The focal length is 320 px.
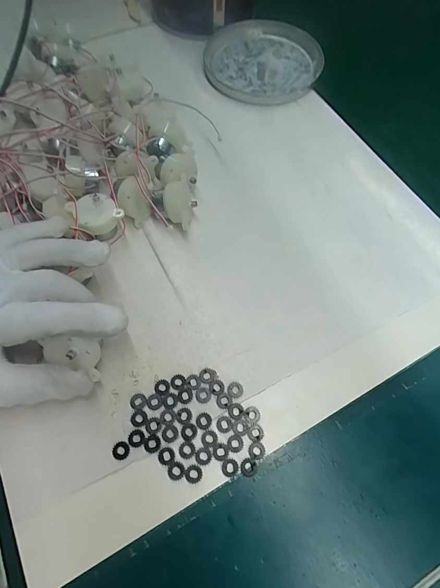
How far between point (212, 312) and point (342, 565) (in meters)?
0.17

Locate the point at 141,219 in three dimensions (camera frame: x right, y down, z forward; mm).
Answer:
(-66, -62, 268)

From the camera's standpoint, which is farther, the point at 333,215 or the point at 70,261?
the point at 333,215

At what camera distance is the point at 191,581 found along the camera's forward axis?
7.04 inches

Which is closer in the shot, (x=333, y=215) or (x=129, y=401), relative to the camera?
(x=129, y=401)

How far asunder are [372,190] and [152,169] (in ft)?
0.65

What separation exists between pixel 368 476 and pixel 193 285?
0.17m

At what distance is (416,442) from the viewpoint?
21.1 centimetres

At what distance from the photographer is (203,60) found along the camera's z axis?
0.37m

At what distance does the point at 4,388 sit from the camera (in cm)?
19.0

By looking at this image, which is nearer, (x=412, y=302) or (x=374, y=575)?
(x=374, y=575)

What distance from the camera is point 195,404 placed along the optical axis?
21.6cm

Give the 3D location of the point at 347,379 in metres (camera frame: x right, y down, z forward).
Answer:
(0.090, 0.060, 0.226)

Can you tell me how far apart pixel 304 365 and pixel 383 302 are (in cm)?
8.3

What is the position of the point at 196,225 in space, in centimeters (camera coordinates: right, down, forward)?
(-2.0, -5.8, 27.2)

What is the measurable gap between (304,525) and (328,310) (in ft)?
0.46

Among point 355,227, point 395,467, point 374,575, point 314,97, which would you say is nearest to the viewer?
point 374,575

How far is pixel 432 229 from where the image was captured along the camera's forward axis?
0.28 meters

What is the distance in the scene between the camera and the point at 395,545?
188mm

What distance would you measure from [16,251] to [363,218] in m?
0.27

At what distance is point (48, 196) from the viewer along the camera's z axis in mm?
249

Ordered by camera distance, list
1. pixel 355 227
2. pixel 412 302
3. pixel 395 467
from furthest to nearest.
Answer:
1. pixel 355 227
2. pixel 412 302
3. pixel 395 467

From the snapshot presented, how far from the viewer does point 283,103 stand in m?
0.34
